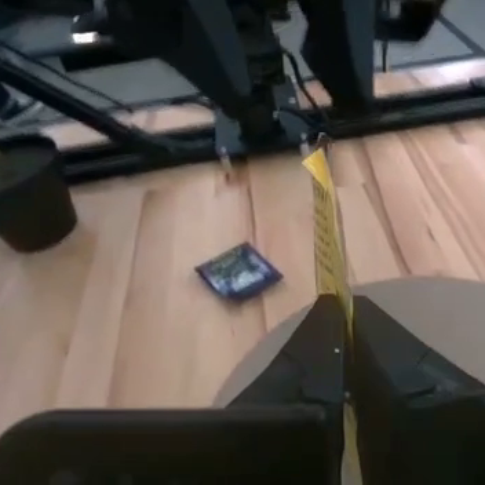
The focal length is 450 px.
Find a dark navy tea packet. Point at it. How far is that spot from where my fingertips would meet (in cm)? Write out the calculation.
Where the fingertips would meet: pixel (341, 316), depth ≈ 10.9 cm
Dark navy tea packet: pixel (239, 273), depth ≈ 44.3 cm
Forward = object depth - fingertip depth = 44.3 - 10.9 = 33.4 cm
Right of the fingertips ≈ -6.9 cm
Down from the fingertips ≈ 1.5 cm
Total distance = √(forward² + right² + down²) = √(33.4² + (-6.9)² + 1.5²) = 34.1 cm
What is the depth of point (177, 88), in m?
0.803
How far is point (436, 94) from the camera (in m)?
0.653
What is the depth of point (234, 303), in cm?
42.9
